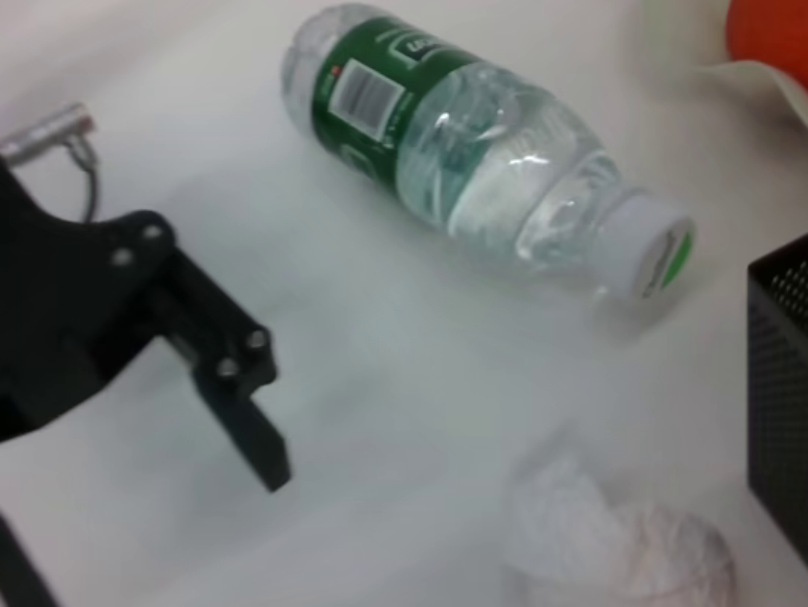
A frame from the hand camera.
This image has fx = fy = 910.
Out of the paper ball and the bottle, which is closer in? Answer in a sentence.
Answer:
From the camera's viewpoint, the closer of the paper ball and the bottle is the paper ball.
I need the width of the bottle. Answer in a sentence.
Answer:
Width-wise, the bottle comes in at 58 millimeters.
